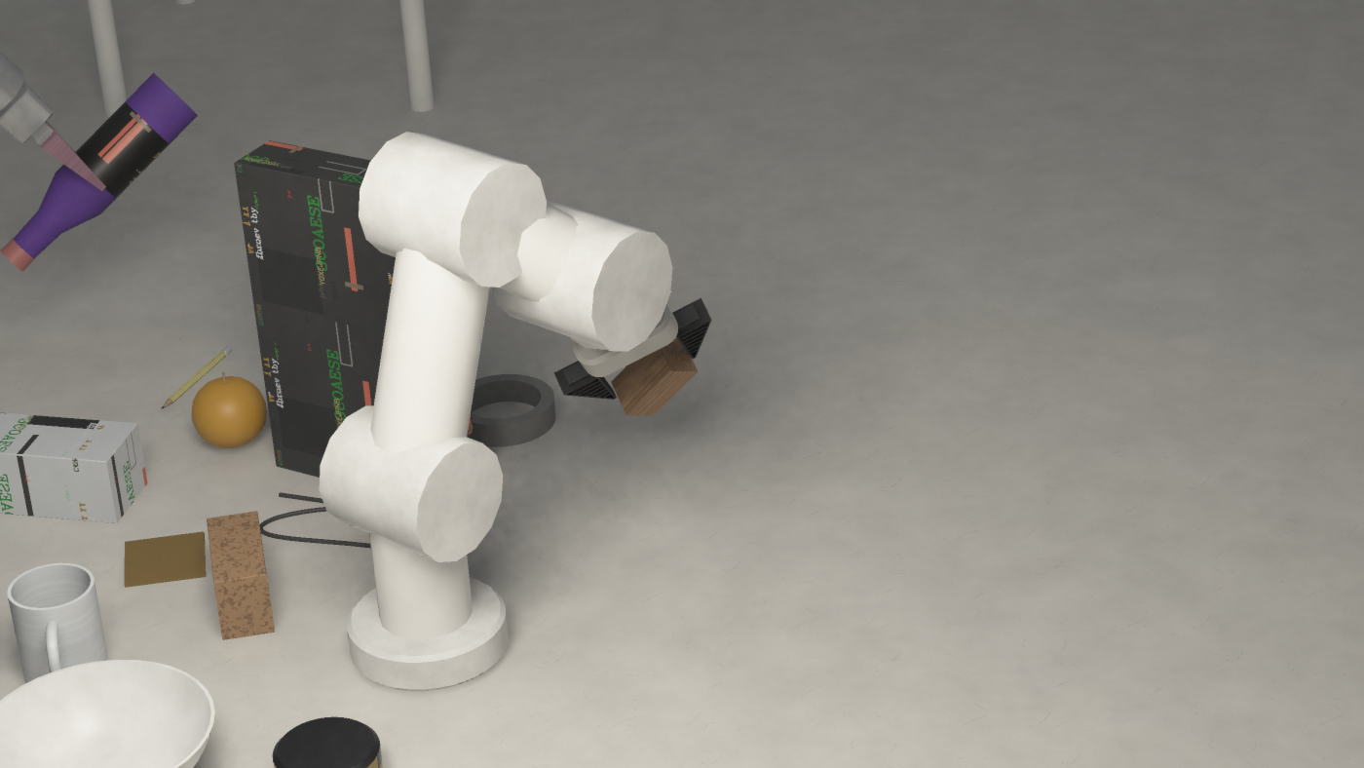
<question>Guess how far the block at x=654, y=379 is from the lens. A rough figure will do. Spell it out.</question>
<answer>two hundred fifty-two centimetres</answer>
<question>I want to know how far the pencil at x=198, y=375 is from the camera. A rough figure will do. Spell it out.</question>
<answer>two hundred eighty-three centimetres</answer>
<question>Distance between the block at x=654, y=379 and the pencil at x=198, y=375 please
A rough figure will do. Spell it out.</question>
<answer>fifty-six centimetres</answer>
<question>does the camera sit more than 130 centimetres from the mug at x=56, y=619
Yes or no?</question>
<answer>yes</answer>
<question>I'm trying to figure out if point x=617, y=382 or point x=365, y=7 is closer to the camera. Which?</question>
<answer>point x=617, y=382</answer>
<question>Depth to the bottle at x=108, y=162, please. A rough figure will do. Spell it out.</question>
<answer>two hundred seventy-five centimetres</answer>
<question>Quick sanity check: point x=1301, y=499 more than 100 centimetres out from the camera? Yes or no?</question>
<answer>yes</answer>
